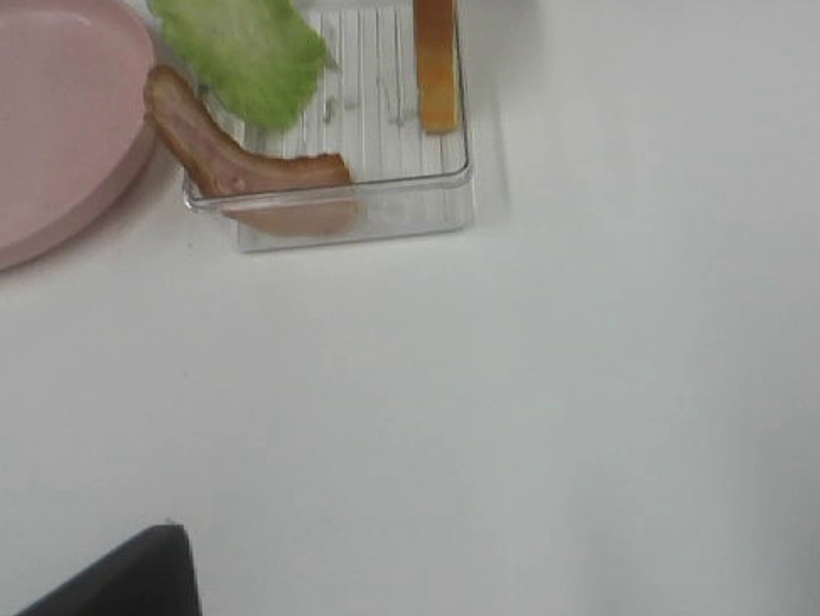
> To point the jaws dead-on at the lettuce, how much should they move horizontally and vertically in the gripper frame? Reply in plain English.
In the wrist camera view, aligning the jaws with the lettuce takes a move of 13.1cm to the left and 7.2cm up.
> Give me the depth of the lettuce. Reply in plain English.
The lettuce lies at roughly 42.5cm from the camera.
